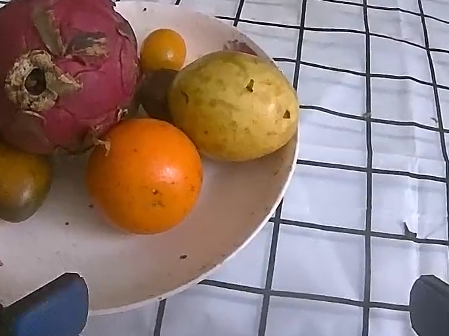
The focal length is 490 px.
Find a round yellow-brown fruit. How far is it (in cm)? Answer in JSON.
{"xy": [232, 101], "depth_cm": 21.2}
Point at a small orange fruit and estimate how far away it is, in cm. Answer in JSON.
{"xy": [145, 169], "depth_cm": 20.1}
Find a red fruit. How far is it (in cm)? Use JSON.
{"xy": [54, 65], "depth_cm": 17.4}
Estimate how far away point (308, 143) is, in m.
0.277
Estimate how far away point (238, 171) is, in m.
0.249
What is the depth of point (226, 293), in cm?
22.2
